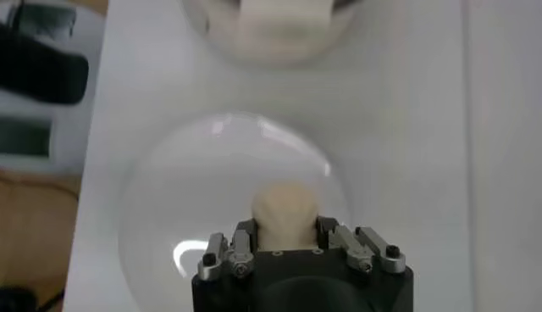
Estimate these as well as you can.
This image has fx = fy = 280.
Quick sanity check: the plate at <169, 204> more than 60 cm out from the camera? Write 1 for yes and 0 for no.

0

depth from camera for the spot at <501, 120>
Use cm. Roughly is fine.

49 cm

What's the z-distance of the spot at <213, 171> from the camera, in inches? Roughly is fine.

16 in

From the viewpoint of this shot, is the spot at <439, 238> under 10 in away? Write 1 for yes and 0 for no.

0

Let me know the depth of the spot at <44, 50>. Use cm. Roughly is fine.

80 cm

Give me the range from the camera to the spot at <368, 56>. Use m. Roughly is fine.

0.47 m

